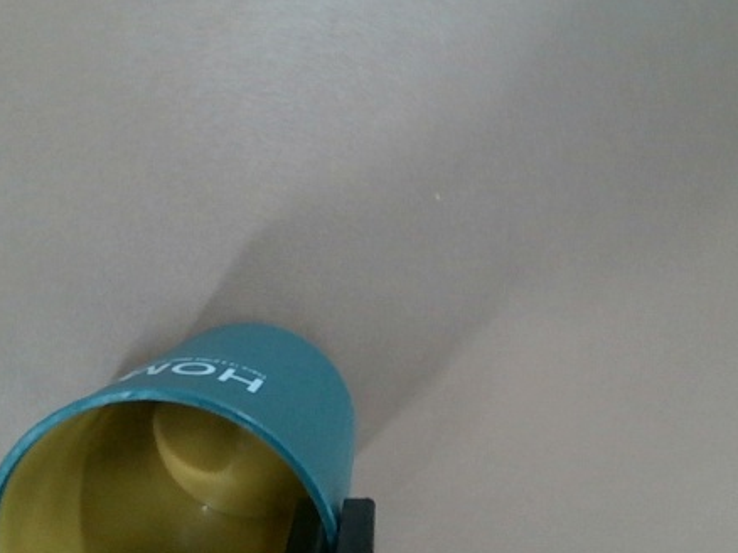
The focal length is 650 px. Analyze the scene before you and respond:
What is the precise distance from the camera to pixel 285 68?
221mm

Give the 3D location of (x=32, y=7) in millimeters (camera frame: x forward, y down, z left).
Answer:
(212, -86, 108)

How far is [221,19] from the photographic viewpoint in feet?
0.713

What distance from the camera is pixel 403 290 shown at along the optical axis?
23.4 cm

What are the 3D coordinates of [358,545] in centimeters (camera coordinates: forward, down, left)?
(13.4, 5.6, 0.2)

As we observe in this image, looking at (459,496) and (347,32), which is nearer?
(347,32)

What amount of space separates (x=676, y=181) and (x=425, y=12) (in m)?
0.109

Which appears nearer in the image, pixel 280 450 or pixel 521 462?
pixel 280 450

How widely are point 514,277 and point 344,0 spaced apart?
11.2cm

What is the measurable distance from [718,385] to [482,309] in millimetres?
100

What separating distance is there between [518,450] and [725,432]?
84 millimetres

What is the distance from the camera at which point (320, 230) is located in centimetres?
22.9

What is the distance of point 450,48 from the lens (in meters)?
0.224

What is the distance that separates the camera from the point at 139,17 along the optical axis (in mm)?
215

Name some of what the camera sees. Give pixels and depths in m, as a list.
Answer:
- cup [172,479]: 0.217 m

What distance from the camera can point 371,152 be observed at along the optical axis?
0.744ft

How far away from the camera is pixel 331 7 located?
8.64 inches

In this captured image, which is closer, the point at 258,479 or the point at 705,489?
the point at 258,479
